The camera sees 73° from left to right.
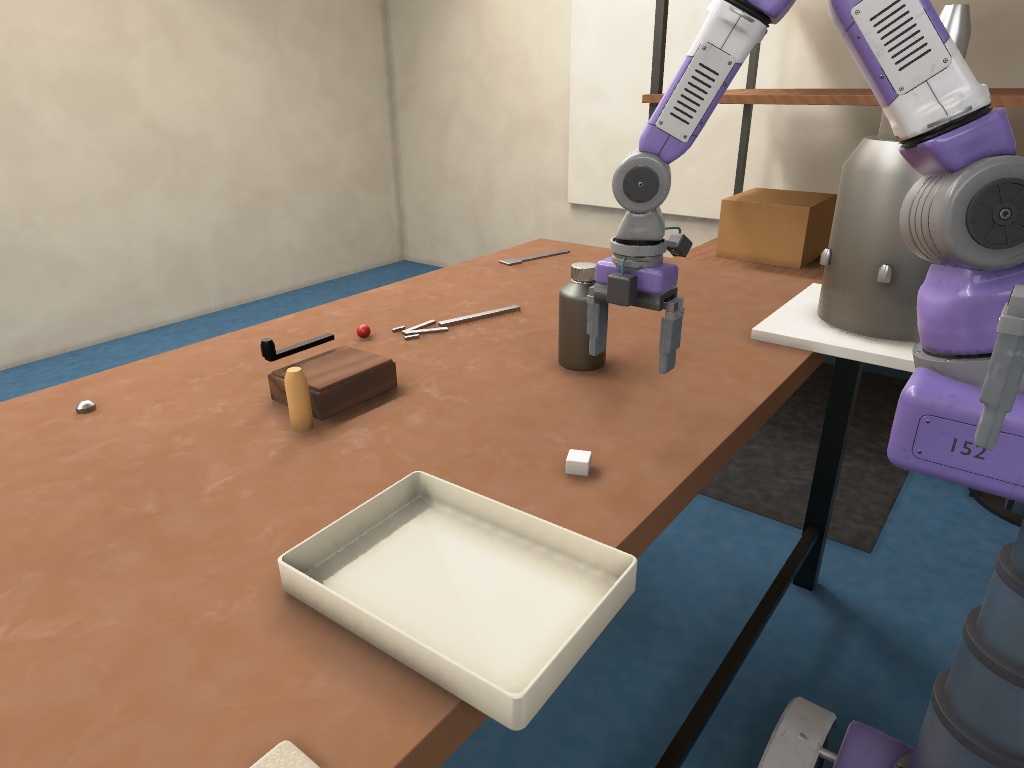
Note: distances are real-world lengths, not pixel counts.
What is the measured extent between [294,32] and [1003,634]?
4778 millimetres

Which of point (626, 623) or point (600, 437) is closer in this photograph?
point (600, 437)

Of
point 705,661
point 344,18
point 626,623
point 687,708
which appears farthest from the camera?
point 344,18

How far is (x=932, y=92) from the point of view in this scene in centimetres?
67.1

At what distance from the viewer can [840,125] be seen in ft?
10.880

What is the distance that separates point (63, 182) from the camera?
139.98 inches

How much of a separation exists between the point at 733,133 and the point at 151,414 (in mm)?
3384

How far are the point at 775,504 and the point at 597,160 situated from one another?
2.582 meters

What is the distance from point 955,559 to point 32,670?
2308mm

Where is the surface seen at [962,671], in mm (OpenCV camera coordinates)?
(580, 370, 883)

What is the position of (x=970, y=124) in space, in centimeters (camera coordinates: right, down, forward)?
(44.4, -25.1, 66.5)

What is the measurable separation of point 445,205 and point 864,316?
418.9cm

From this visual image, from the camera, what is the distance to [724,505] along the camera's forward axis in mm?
2347

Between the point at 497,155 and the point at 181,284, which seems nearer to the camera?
the point at 181,284

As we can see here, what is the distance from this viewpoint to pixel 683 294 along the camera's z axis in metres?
1.629

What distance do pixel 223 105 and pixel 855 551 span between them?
13.354 ft

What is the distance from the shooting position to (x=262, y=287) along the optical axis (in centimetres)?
462.2

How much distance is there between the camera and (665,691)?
164.2 centimetres

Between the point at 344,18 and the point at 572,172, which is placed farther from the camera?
the point at 344,18

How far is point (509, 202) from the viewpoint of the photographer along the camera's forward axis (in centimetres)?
474.3

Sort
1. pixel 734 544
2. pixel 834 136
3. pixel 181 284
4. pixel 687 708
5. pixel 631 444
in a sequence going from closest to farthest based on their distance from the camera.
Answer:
pixel 631 444, pixel 687 708, pixel 734 544, pixel 834 136, pixel 181 284

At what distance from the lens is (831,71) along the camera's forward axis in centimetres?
326.5

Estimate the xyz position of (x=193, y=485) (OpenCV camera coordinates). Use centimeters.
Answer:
(-41.2, 13.1, 88.7)
